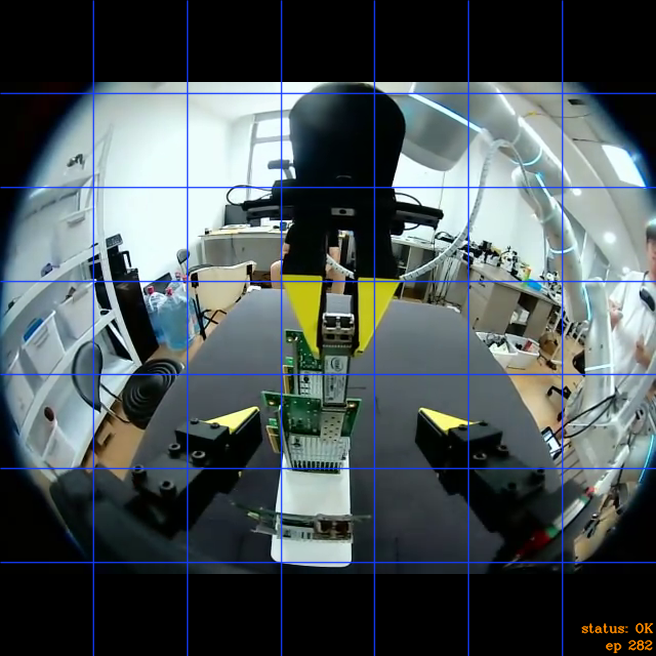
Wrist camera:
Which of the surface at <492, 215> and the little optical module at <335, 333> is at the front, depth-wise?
little optical module at <335, 333>
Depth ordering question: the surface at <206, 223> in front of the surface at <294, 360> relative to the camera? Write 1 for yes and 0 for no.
0
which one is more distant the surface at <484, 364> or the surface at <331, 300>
surface at <331, 300>
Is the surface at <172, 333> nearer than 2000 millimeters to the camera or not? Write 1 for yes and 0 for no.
1
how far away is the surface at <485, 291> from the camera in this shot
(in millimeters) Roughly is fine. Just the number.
1578
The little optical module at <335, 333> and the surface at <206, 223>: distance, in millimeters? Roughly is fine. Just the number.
3094
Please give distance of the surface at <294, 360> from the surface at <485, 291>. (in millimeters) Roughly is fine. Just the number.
1969
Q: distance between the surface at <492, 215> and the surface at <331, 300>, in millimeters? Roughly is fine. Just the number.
3097
